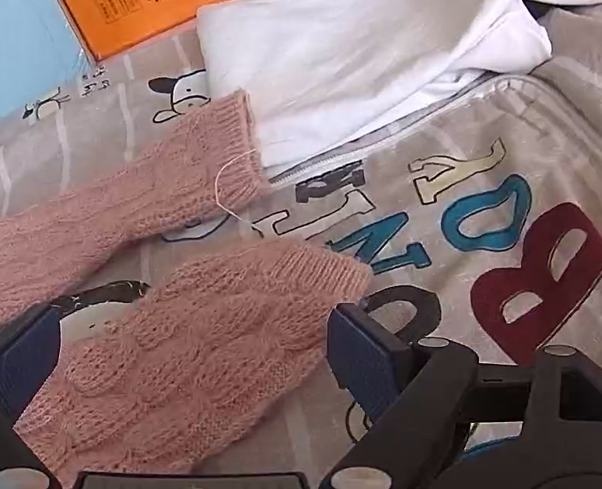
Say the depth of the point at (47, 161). 0.355m.
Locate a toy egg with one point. Not found.
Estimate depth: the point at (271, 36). 0.322m.
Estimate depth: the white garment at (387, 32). 0.291m.
